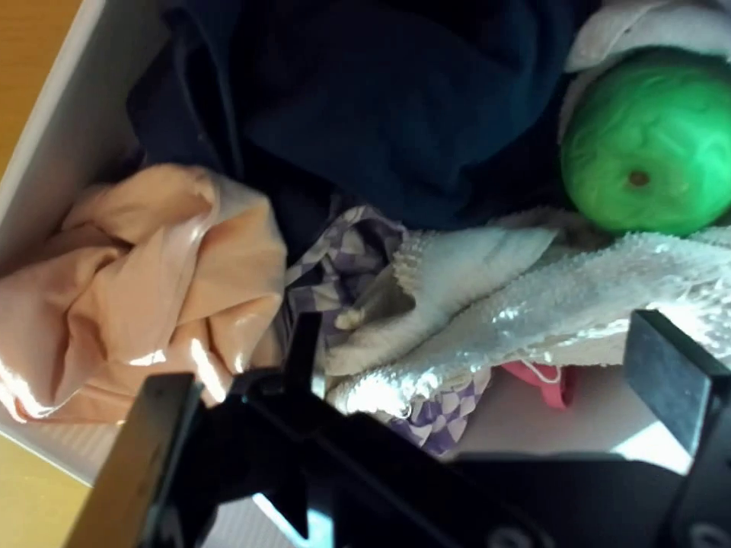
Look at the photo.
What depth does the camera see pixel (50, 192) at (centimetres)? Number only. 25.0
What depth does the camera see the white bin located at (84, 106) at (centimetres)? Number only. 21.5
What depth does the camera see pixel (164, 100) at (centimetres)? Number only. 22.0
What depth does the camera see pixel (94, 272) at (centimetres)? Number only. 27.0
